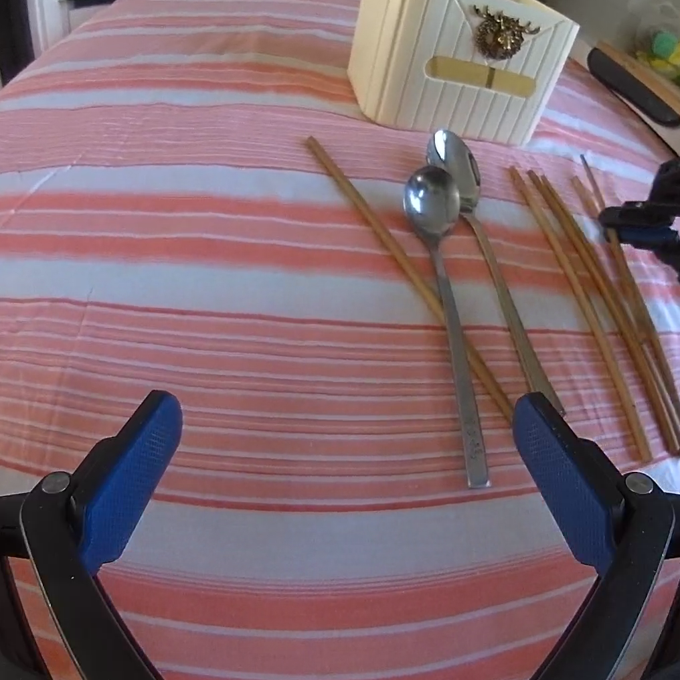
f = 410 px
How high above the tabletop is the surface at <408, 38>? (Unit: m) Relative to the tabletop, the height of the surface at <408, 38> is 0.073 meters.
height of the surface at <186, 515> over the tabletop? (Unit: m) Measured up from the tabletop, the surface at <186, 515> is at 0.000 meters.
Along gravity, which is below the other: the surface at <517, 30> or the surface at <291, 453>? Of the surface at <517, 30> and the surface at <291, 453>, the surface at <291, 453> is lower.
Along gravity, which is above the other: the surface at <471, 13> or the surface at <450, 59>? Of the surface at <471, 13> and the surface at <450, 59>, the surface at <471, 13> is higher.
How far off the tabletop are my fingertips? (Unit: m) The fingertips are 0.030 meters off the tabletop.
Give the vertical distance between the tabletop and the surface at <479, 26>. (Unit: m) Relative to the tabletop, the height of the surface at <479, 26> is 0.096 meters.
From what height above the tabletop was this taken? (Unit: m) The lens's height over the tabletop is 0.151 meters.
